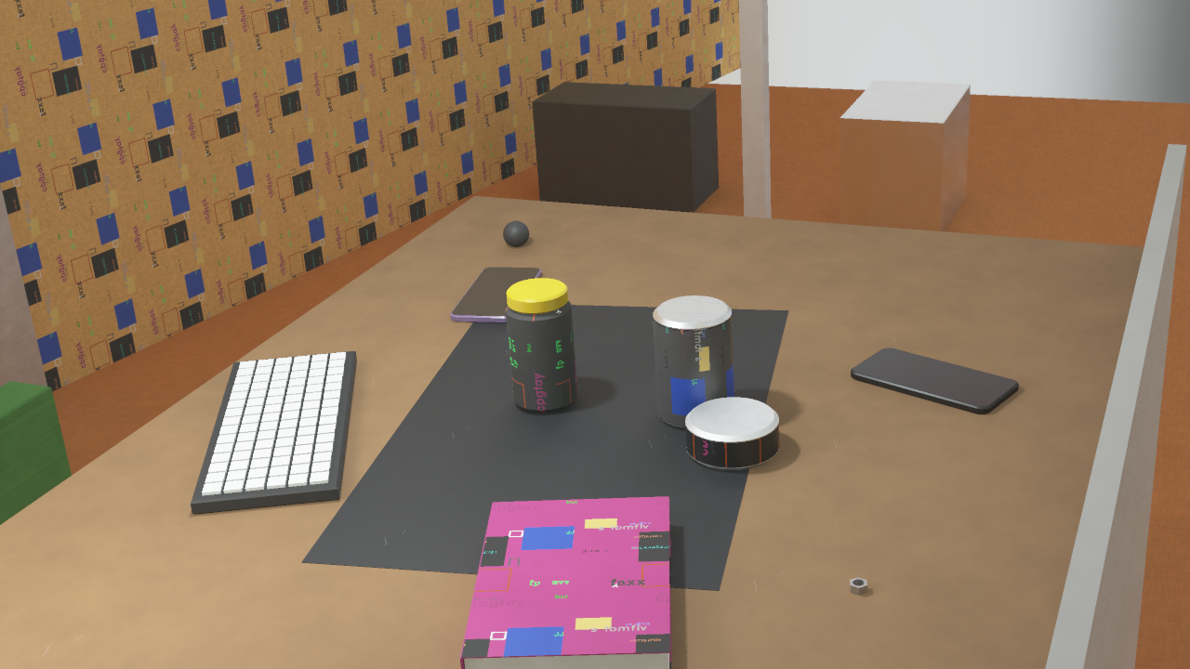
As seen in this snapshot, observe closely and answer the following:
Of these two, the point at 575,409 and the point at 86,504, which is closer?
the point at 86,504

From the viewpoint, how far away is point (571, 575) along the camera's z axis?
115.0cm

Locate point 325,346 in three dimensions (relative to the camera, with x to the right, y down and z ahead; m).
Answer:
(-0.297, 0.013, 1.652)

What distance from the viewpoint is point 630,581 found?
3.732ft

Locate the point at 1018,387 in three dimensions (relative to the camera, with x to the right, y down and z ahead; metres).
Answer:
(0.409, 0.052, 1.444)

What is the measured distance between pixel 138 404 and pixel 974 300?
2537 mm

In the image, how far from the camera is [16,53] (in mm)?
3507

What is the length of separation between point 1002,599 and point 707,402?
1.163ft

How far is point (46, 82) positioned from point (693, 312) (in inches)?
105.28

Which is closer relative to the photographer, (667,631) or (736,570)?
(667,631)

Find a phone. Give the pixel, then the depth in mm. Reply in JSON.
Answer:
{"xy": [491, 295], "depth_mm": 1736}

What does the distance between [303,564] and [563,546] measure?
0.223 m

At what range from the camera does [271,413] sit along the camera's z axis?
146.4 centimetres

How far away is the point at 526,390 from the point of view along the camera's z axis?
4.772 ft

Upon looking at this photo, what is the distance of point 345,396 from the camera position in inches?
58.96

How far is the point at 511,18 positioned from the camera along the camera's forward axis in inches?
197.66

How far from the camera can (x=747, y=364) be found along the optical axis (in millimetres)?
1538

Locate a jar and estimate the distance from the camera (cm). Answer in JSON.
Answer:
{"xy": [541, 345], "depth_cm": 143.0}

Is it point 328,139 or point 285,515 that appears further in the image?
point 328,139
